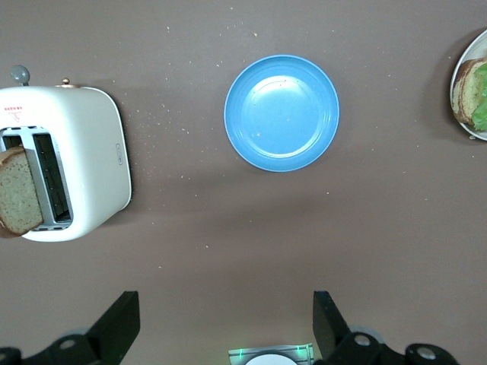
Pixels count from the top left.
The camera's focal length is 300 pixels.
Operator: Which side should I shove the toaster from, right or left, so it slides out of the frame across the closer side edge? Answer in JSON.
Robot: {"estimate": "right"}
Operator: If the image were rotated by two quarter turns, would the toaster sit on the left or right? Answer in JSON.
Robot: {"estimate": "right"}
